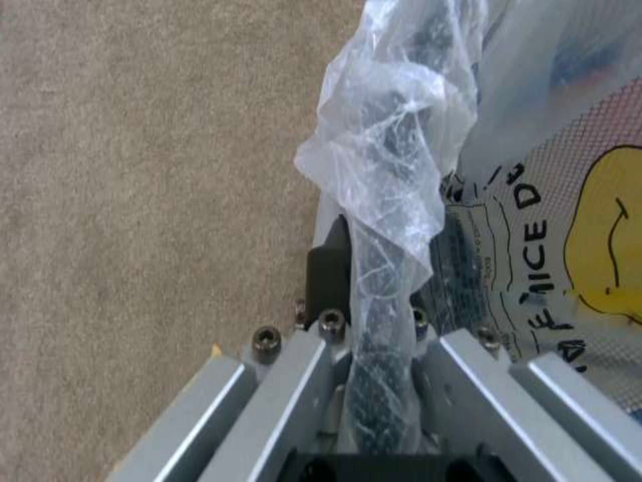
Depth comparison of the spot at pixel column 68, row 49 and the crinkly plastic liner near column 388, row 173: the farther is the spot at pixel column 68, row 49.
